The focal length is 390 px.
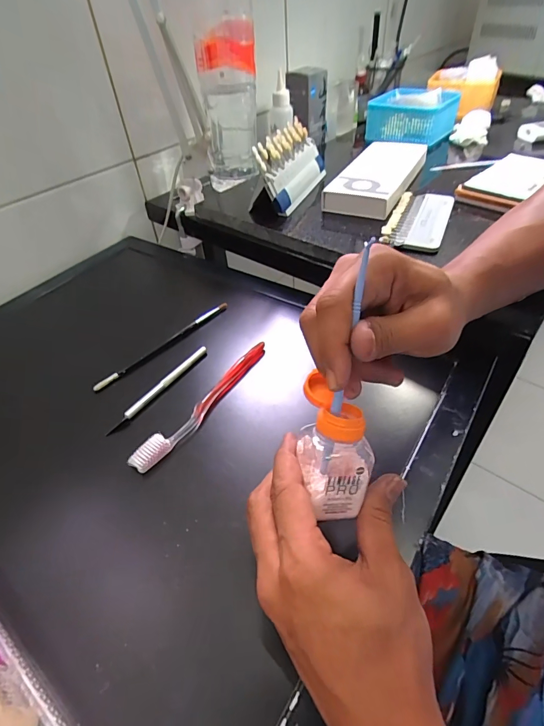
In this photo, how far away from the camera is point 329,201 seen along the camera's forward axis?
520mm

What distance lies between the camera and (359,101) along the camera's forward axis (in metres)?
0.82

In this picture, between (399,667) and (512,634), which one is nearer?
(399,667)

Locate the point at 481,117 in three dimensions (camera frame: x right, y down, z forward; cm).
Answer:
(35.8, -42.0, 66.4)

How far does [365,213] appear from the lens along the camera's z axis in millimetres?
513

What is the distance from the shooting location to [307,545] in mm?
209

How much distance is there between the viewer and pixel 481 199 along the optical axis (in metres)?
0.50

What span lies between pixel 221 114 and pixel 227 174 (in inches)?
3.49

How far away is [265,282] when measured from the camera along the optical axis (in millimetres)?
543

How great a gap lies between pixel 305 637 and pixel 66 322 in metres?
0.53

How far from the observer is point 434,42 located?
3.493ft

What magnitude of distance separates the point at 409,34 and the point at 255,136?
601mm

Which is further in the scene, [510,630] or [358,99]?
[358,99]

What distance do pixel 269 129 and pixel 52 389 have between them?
57.2cm

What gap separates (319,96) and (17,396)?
0.71m

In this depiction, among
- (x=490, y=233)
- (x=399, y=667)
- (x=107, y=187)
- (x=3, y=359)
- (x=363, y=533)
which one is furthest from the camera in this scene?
(x=107, y=187)

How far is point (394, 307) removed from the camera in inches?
9.68

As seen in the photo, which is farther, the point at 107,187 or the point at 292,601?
the point at 107,187

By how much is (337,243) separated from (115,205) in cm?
39.0

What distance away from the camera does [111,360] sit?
0.61 meters

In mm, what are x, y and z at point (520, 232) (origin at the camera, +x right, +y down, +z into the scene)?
(207, -109, 324)

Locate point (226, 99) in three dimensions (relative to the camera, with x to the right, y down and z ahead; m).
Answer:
(-0.067, -0.390, 0.574)

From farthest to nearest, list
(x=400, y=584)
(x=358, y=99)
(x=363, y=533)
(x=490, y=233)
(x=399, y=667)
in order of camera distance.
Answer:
(x=358, y=99) > (x=490, y=233) > (x=363, y=533) > (x=400, y=584) > (x=399, y=667)
